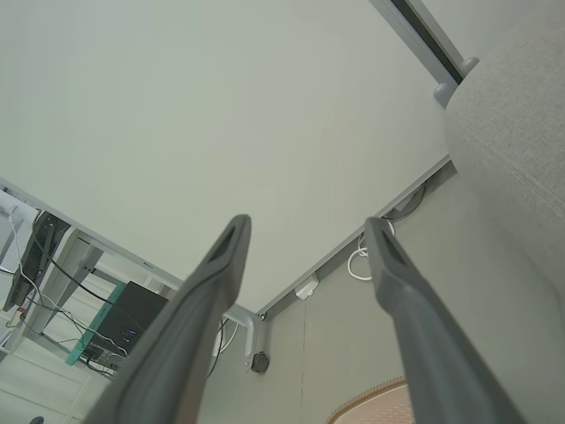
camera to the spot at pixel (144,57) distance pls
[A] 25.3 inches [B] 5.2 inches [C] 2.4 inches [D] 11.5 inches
A

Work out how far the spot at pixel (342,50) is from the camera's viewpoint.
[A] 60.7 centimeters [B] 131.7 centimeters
A

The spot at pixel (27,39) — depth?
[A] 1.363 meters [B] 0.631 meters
B

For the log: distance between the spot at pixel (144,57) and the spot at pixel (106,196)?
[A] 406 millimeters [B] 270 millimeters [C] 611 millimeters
A

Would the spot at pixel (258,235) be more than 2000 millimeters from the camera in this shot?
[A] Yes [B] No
B

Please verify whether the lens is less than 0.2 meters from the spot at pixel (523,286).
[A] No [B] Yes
A

